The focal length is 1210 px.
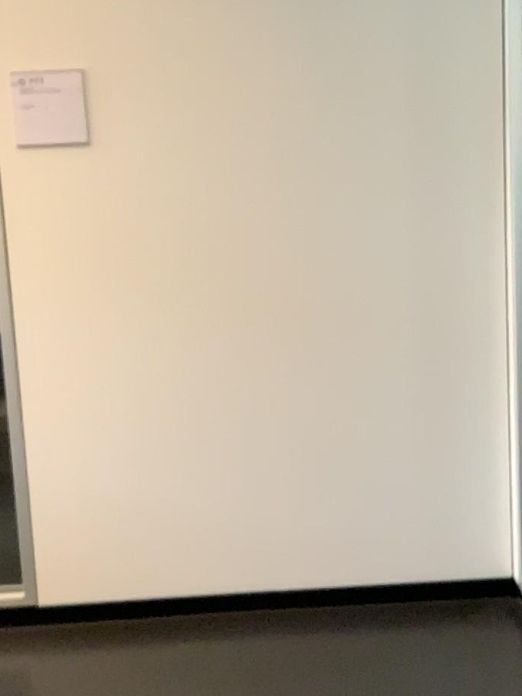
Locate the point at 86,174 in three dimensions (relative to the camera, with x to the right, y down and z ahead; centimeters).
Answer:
(-52, -51, 363)

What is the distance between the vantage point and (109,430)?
3782 mm

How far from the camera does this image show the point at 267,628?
3787 mm

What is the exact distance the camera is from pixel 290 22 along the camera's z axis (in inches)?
139

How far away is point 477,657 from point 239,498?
87cm

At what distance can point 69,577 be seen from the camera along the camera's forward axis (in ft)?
12.7

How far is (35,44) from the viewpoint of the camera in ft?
11.7

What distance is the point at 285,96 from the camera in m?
3.57

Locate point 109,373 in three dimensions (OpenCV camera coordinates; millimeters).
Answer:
(-460, 77, 3748)

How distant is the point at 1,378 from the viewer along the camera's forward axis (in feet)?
12.4

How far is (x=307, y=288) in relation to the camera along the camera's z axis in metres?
3.68

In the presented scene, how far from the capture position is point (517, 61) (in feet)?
11.5

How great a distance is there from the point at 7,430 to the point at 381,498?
3.84ft

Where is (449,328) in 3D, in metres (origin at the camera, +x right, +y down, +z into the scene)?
(0.58, -0.06, 3.69)

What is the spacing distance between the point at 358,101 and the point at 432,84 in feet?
0.74
